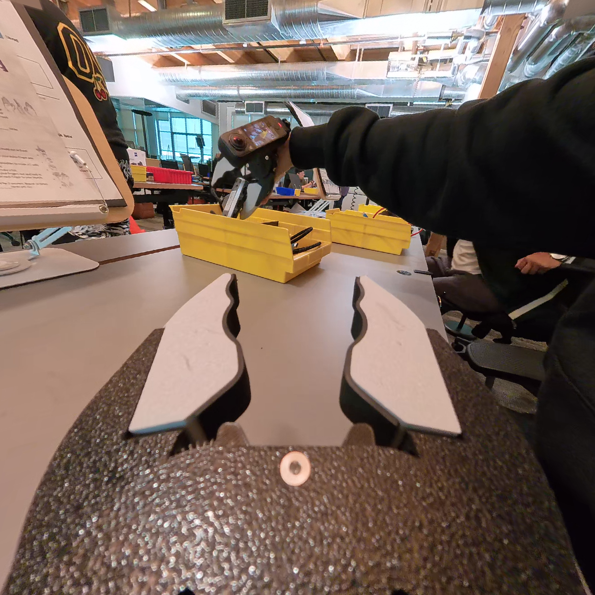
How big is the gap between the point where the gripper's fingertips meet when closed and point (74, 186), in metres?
0.43

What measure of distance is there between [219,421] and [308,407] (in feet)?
0.53

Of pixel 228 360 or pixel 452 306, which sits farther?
pixel 452 306

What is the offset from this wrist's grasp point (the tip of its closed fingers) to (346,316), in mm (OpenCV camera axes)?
(74, 40, 230)

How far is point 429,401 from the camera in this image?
66 mm

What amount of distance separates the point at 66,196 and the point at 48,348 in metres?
0.24

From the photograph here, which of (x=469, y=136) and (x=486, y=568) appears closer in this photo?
(x=486, y=568)

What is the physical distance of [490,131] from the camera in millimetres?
266

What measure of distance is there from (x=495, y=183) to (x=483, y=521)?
13.32 inches

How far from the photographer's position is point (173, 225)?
236.1 cm

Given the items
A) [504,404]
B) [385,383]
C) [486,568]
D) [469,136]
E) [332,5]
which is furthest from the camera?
[332,5]

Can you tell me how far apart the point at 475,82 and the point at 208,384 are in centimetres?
595.3

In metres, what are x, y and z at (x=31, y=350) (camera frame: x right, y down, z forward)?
(-0.256, 0.051, 0.240)

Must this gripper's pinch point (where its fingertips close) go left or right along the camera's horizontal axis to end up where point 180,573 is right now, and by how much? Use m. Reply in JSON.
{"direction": "left", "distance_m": 0.017}

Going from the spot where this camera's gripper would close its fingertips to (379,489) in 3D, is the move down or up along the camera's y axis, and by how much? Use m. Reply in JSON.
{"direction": "down", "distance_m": 0.046}

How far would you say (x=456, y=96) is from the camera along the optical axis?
15.432 feet

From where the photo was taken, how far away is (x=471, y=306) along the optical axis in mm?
1067

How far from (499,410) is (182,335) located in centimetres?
9.5

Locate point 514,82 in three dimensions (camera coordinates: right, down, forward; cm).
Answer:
(299.2, -295.7, 343.5)

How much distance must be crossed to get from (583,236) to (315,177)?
107.8cm

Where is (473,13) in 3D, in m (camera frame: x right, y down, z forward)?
(1.746, -2.823, 2.478)

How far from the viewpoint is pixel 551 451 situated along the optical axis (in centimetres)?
20.4

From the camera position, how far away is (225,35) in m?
3.39

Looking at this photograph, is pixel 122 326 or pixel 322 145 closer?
pixel 122 326

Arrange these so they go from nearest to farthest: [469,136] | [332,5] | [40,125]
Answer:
[469,136]
[40,125]
[332,5]

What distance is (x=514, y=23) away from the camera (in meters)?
2.61

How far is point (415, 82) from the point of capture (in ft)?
15.16
